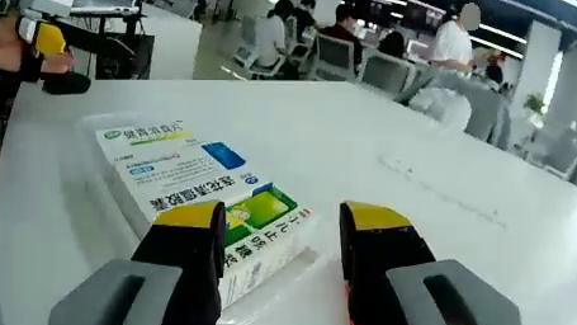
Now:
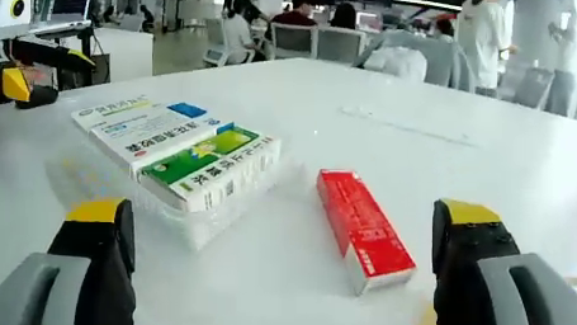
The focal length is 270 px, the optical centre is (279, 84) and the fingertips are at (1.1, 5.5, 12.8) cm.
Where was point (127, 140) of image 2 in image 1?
[153, 190]
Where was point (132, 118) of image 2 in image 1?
[162, 157]
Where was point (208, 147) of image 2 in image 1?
[241, 215]
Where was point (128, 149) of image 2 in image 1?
[153, 204]
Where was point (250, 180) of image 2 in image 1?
[279, 267]
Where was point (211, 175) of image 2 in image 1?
[240, 256]
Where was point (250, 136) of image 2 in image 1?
[288, 205]
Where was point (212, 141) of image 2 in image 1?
[246, 206]
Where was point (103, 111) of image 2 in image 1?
[132, 137]
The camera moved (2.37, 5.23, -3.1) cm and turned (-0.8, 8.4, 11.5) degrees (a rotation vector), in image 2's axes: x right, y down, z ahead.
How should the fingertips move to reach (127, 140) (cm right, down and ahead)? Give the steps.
Same point in image 1: (153, 190)
Lens distortion: too large to triangulate
Depth by eye ≈ 19.6 cm
Right of the camera ≈ -12.8 cm
Down from the camera ≈ 4.6 cm
From the fingertips = (right, down, depth) − fingertips = (-12.8, 4.6, 19.6) − (1.1, 5.5, 12.8) = (-13.9, -0.9, 6.8) cm
Is that point where the fingertips would close? no
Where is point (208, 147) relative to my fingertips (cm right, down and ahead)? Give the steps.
Same point in image 1: (241, 215)
Lens distortion: too large to triangulate
Depth by eye ≈ 21.8 cm
Right of the camera ≈ -6.0 cm
Down from the camera ≈ 5.3 cm
From the fingertips = (right, down, depth) − fingertips = (-6.0, 5.3, 21.8) − (1.1, 5.5, 12.8) = (-7.1, -0.2, 9.0) cm
Is that point where the fingertips would close? no
